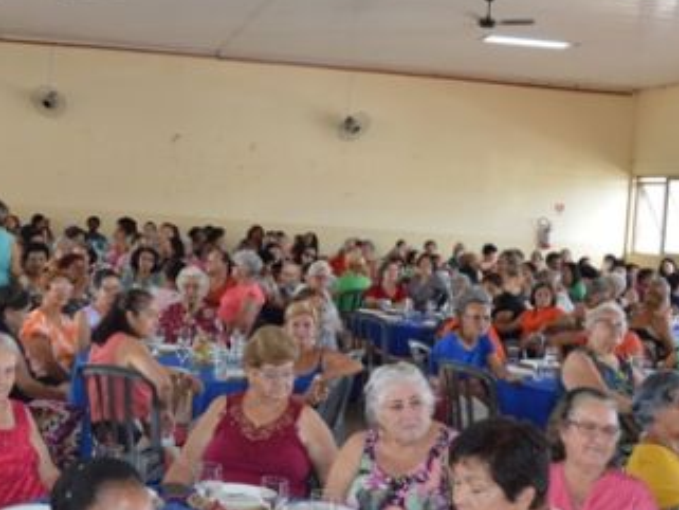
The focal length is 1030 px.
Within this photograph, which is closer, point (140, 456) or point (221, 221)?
point (140, 456)

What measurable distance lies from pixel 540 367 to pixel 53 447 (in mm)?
3286

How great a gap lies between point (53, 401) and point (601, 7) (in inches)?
285

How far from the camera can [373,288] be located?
10982mm

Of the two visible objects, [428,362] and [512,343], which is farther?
[512,343]

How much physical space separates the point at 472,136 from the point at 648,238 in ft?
10.3

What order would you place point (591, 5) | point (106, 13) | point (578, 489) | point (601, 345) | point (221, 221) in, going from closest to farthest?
point (578, 489) → point (601, 345) → point (591, 5) → point (106, 13) → point (221, 221)

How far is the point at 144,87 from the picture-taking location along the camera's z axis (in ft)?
48.5

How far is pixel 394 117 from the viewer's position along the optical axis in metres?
15.7

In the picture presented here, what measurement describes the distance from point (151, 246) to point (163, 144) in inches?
178

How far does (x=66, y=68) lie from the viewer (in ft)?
47.5

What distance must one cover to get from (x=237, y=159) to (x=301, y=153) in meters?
0.97

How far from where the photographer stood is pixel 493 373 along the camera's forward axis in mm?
6409

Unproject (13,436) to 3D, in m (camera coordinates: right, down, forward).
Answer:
(-1.07, 0.60, 3.28)

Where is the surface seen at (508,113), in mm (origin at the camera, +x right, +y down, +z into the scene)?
(2537, -2161, 16090)

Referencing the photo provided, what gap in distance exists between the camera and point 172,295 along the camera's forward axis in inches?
284

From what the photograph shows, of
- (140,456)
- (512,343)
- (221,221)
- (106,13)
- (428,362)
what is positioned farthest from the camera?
(221,221)

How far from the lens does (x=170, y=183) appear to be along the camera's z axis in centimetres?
1498

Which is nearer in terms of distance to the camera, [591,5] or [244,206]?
[591,5]

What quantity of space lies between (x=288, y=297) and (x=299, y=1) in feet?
12.8

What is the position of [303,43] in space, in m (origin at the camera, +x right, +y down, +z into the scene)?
(-0.48, -2.78, 13.51)

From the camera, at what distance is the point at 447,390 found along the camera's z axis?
20.1 feet

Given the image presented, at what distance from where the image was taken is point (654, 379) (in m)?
3.72
